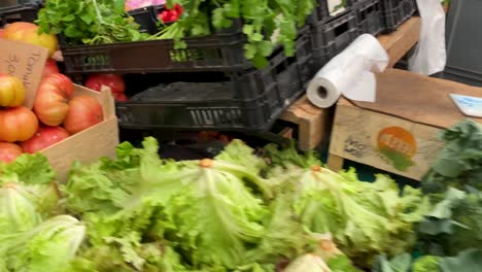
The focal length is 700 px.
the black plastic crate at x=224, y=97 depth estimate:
148 cm
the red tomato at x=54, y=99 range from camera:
152 cm
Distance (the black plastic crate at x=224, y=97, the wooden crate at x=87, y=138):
31 cm
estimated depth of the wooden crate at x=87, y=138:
151 cm
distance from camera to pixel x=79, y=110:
155 cm
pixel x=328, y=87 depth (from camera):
160 cm
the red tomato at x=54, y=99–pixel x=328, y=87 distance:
61 cm
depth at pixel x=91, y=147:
152 cm
